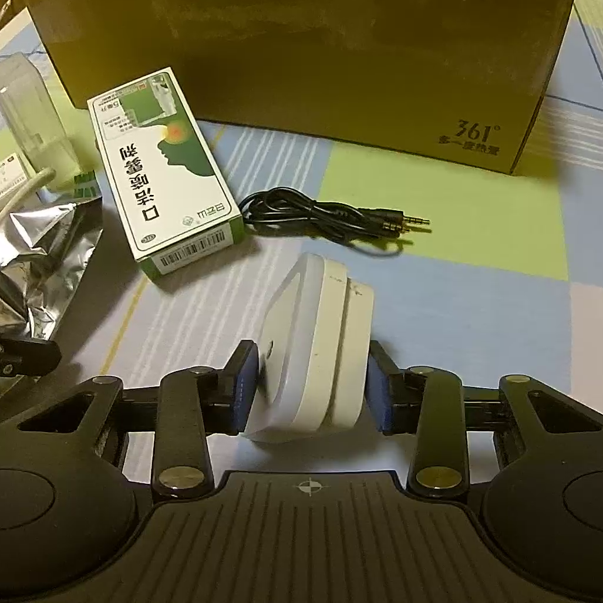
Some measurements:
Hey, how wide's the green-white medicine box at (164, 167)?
52mm.
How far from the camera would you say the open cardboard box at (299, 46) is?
209mm.
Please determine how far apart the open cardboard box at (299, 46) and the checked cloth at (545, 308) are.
183mm.
